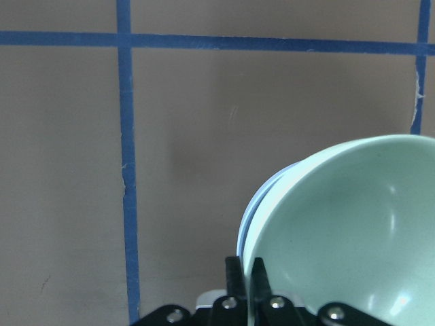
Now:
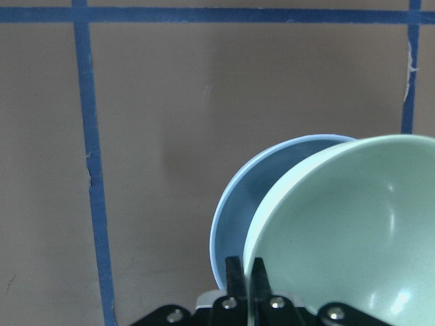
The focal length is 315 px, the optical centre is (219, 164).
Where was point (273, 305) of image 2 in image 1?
on the gripper
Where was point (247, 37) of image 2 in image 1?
[271, 63]
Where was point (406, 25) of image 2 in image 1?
[414, 56]
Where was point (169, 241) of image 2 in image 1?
[193, 247]
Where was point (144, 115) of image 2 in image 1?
[176, 131]
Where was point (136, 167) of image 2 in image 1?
[167, 178]
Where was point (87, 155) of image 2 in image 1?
[123, 166]
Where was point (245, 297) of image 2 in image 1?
on the gripper
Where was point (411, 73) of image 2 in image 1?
[418, 99]
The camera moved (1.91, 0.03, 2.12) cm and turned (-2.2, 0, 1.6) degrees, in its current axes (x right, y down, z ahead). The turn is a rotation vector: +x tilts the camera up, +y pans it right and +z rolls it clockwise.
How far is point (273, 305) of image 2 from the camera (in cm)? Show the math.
Match in image 1: it moves with the camera, so can't triangulate
Estimated depth ≈ 11.1 cm
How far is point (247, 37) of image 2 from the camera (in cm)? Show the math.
Match in image 1: (271, 63)
Lens distortion: small
Without the rotation = (271, 63) rotated by (2.2, 0, -1.6) degrees = (269, 48)
Parallax in x = 269 - 247 = 22 px
Pixels from centre = 269 - 219 = 50 px
Depth = (focal length · move right - pixels from centre · move ahead) / parallax = (315 · 1.91 - 50 · 2.12) / 22 = (601.65 - 106) / 22 = 495.65 / 22 = 22.5 cm
